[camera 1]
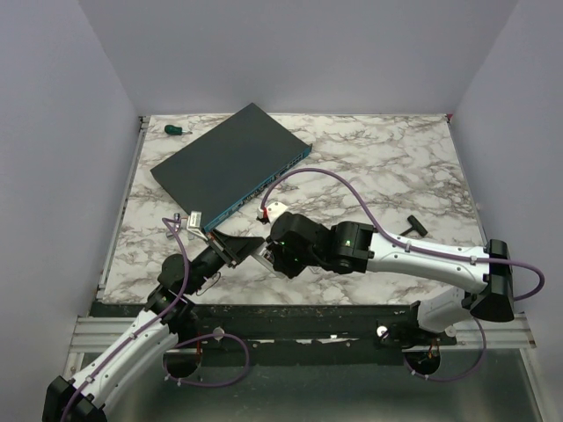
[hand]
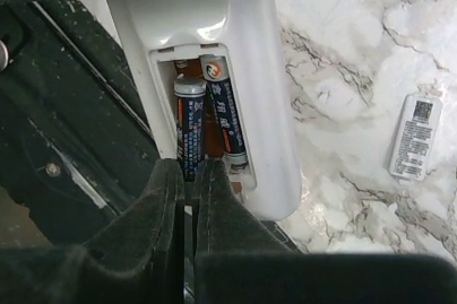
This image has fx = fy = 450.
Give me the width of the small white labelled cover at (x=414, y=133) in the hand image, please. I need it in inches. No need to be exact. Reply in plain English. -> Approximately 1 in.
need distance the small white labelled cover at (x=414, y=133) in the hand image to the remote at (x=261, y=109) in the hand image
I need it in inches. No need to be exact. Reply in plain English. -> 8 in or so.
